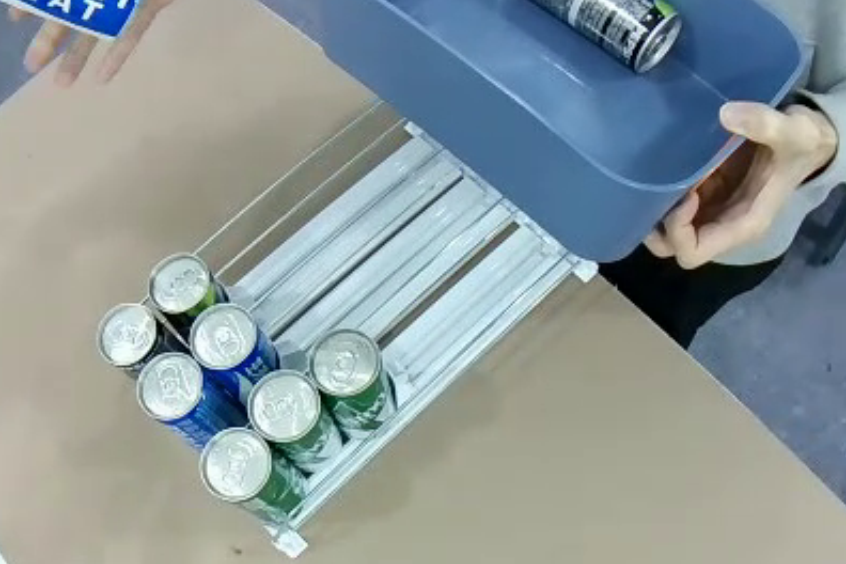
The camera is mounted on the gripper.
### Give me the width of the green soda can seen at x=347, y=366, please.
1.8 in

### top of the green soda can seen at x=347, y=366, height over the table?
5.6 in

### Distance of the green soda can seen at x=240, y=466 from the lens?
20.3 in

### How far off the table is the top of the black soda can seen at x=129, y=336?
5.1 in

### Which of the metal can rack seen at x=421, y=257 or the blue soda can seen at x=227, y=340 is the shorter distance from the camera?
the blue soda can

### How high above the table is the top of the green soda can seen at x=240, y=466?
5.7 in

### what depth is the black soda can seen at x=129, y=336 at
22.1 in

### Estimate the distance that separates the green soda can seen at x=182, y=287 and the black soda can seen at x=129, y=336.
2.2 in

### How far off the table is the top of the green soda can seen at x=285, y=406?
5.6 in

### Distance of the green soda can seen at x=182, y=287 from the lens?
22.6 in

